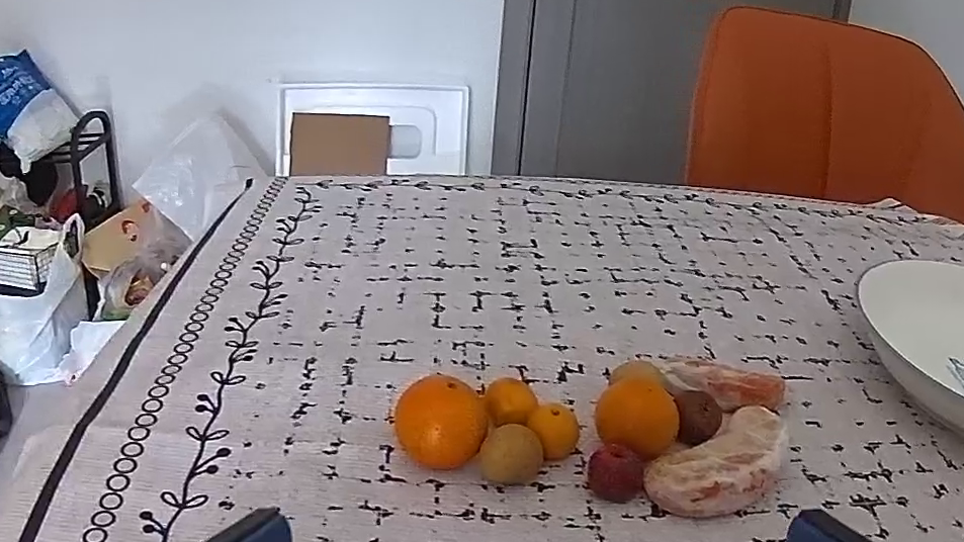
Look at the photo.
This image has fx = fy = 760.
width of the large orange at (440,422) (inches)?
1.6 in
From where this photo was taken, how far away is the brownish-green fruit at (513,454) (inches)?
12.2 in
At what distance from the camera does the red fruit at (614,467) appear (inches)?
12.2 in
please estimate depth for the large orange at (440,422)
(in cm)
30.9 cm
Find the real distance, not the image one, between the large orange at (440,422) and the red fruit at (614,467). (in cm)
7.4 cm
